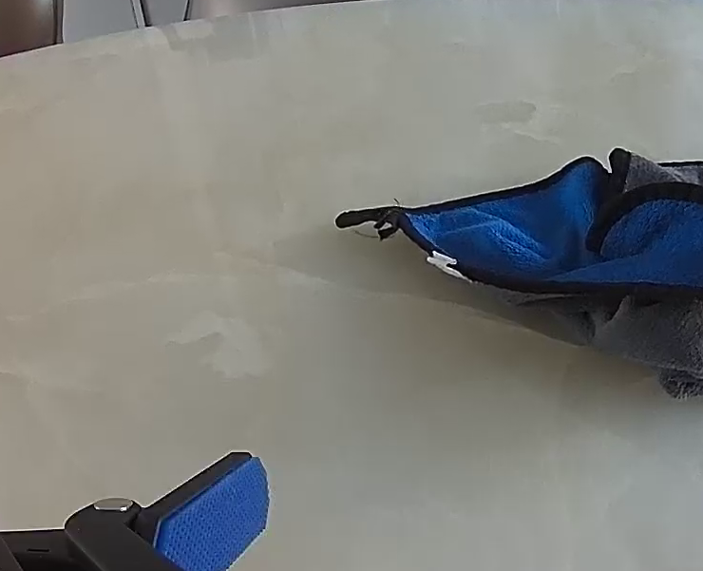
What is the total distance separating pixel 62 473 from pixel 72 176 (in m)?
0.278

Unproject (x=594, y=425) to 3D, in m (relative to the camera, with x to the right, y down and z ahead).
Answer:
(0.113, 0.066, 0.319)

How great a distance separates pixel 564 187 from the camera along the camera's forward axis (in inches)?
16.65

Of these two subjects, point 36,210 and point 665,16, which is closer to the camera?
point 36,210

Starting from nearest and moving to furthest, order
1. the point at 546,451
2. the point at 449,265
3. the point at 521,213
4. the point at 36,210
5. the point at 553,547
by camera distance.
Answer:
the point at 553,547 < the point at 546,451 < the point at 449,265 < the point at 521,213 < the point at 36,210

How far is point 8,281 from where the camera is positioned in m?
0.456

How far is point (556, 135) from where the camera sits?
1.626 feet

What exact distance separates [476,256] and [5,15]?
3.246ft

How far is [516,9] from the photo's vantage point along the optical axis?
671mm

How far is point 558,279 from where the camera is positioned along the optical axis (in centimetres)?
34.4

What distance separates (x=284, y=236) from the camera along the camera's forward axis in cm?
44.9

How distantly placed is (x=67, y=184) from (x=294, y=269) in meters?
0.230

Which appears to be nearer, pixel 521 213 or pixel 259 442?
pixel 259 442

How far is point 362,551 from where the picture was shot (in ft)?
0.954

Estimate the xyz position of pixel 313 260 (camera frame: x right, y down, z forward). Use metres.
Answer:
(-0.023, -0.015, 0.429)

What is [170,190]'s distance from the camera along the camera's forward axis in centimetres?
50.2

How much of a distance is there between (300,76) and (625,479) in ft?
1.454
